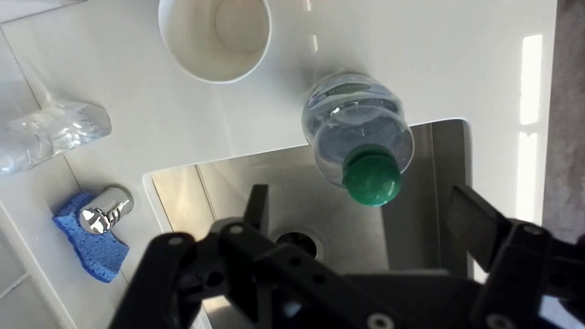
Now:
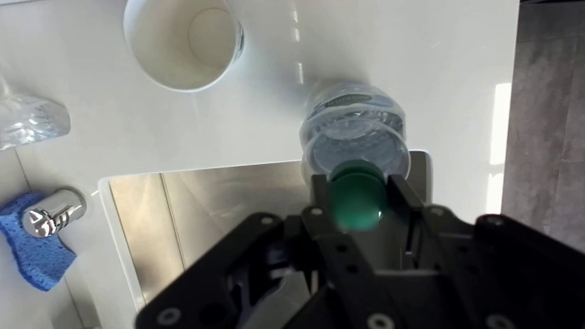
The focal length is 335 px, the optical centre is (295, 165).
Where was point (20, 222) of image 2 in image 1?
[77, 221]
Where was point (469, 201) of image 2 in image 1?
[511, 164]
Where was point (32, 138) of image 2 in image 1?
[78, 141]
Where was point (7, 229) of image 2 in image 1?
[67, 228]
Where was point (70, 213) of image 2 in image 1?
[120, 208]
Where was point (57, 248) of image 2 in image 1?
[112, 243]
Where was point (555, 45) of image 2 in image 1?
out of view
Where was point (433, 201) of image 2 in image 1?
[473, 167]
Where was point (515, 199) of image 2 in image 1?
[550, 158]
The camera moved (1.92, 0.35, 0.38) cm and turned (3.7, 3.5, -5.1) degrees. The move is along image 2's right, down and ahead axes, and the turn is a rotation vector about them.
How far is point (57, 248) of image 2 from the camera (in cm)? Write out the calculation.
Match in image 1: (112, 243)
Lens distortion: small
Corrected for the turn = (112, 243) rotated by (-3.7, -3.5, 5.1) degrees = (74, 251)
Shift in x = 74 - 57 = 17 px
Pixels from centre = 74 - 295 = -221 px
Depth = (focal length · move right - pixels from centre · move ahead) / shift = (335 · 1.92 - (-221) · 0.38) / 17 = (643.2 - (-83.98)) / 17 = 727.18 / 17 = 42.8 cm
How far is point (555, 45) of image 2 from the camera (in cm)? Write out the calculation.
Match in image 1: out of view, so can't triangulate
Depth by eye ≈ 113.5 cm
